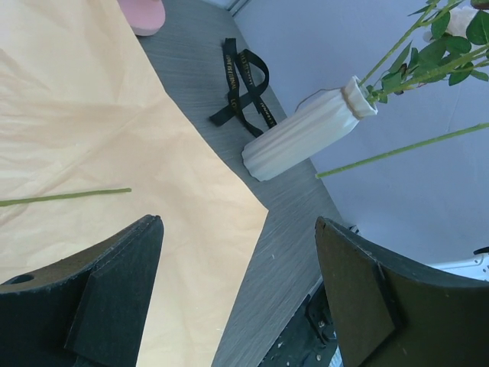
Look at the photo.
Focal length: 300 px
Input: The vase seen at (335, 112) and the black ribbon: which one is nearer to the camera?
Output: the vase
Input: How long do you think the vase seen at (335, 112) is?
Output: about 0.240m
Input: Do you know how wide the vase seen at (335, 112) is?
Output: about 0.075m
